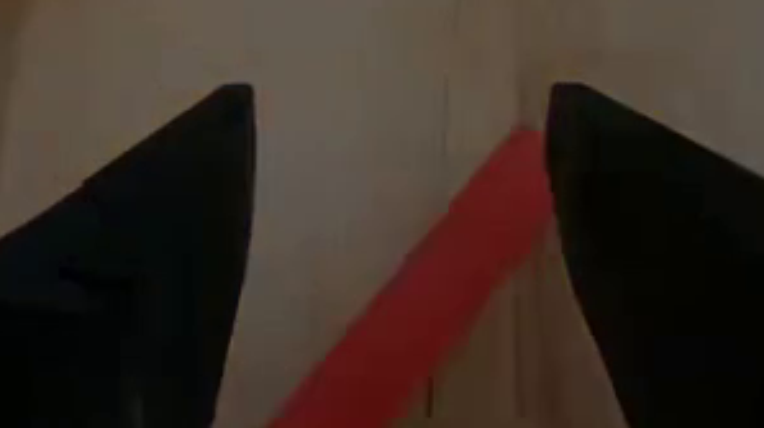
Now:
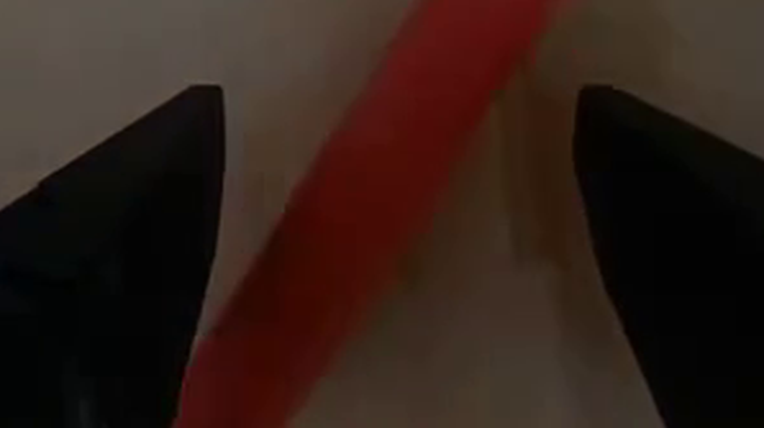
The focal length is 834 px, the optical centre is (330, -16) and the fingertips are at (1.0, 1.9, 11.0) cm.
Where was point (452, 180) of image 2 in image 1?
[465, 338]
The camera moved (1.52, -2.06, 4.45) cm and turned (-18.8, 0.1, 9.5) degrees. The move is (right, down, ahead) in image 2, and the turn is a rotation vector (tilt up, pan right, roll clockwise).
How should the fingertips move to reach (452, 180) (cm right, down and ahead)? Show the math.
Match in image 1: (465, 338)
Lens distortion: small
Without the rotation = (465, 338) rotated by (18.8, -0.1, -9.5) degrees = (484, 22)
Parallax in y = 22 - 180 = -158 px
Pixels from centre = 22 - (-16) = 38 px
Depth = (focal length * move down - pixels from centre * move ahead) / parallax = (834 * (-2.06) - 38 * 4.45) / (-158) = (-1718.04 - 169.1) / (-158) = -1887.14 / (-158) = 11.9 cm
Right of the camera = (x - centre x) * depth / focal length = (452 - 330) * 11.9 / 834 = 1.7 cm
Down from the camera = (y - centre y) * depth / focal length = (180 - (-16)) * 11.9 / 834 = 2.8 cm
From the fingertips = (right, down, depth) - fingertips = (1.7, 2.8, 11.9) - (1.0, 1.9, 11.0) = (0.7, 0.9, 0.9) cm
Would the fingertips close on that exact spot? maybe
